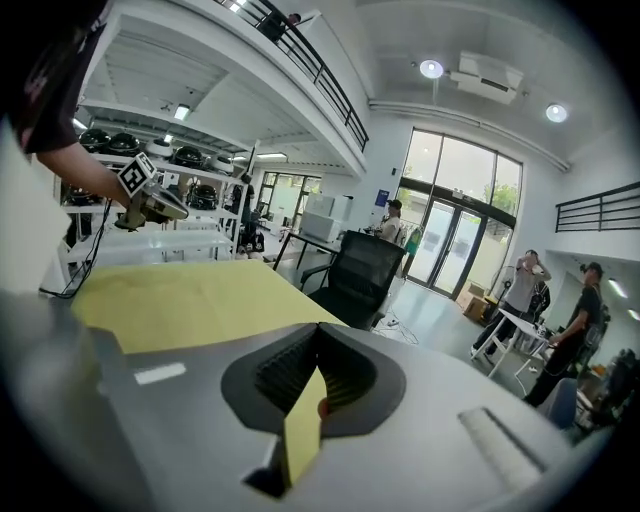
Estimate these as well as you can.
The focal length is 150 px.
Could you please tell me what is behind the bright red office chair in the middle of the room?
The office chair is actually black, and behind it are a white wall and tall glass doors.

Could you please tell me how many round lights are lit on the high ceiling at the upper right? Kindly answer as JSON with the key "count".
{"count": 2}

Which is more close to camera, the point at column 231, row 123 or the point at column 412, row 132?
That's the point at column 231, row 123.

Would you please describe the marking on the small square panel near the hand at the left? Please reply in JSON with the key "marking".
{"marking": "black and white square-patterned marker"}

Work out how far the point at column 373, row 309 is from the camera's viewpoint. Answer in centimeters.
Its depth is about 110 centimeters.

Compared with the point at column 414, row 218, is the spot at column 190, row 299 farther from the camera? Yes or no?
no

